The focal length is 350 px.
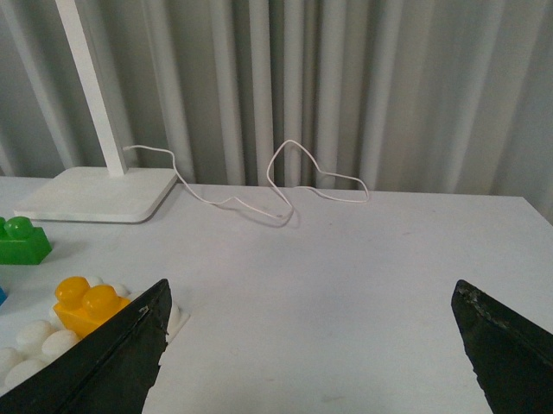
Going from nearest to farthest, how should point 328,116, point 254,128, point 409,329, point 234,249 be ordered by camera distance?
point 409,329, point 234,249, point 328,116, point 254,128

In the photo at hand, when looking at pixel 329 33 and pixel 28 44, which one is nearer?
pixel 329 33

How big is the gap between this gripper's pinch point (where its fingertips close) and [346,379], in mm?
230

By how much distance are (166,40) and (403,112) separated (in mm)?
394

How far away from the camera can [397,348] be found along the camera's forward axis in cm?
31.6

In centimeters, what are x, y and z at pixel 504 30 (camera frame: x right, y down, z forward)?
(31.7, -25.2, 47.5)

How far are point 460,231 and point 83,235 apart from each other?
52.6 centimetres

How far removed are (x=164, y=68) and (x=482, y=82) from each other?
48.0cm

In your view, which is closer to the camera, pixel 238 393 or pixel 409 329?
pixel 238 393

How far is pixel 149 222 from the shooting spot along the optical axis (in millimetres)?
505

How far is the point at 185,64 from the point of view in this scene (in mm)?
564

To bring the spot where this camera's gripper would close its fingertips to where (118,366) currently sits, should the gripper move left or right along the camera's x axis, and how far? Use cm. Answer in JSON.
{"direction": "left", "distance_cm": 4.2}

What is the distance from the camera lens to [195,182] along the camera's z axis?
0.659 meters

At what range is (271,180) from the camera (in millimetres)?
610

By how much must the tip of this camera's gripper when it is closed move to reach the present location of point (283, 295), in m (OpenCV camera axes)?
(0.000, 0.070, 0.276)

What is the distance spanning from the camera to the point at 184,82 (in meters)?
0.577

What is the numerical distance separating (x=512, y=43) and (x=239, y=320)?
538mm

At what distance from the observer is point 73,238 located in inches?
18.65

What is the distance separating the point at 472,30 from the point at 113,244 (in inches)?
22.79

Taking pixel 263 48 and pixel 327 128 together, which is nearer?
pixel 263 48

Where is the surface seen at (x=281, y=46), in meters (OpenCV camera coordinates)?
(0.007, -0.250, 0.517)

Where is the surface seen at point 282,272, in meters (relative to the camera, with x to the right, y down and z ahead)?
(0.007, 0.073, 0.407)

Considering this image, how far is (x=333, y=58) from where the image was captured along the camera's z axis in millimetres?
499

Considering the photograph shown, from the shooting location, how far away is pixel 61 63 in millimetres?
584

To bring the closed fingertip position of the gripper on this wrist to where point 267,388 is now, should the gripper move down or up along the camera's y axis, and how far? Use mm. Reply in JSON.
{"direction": "down", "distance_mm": 125}

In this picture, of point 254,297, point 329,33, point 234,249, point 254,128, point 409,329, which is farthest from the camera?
point 254,128

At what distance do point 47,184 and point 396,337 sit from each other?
1.941ft
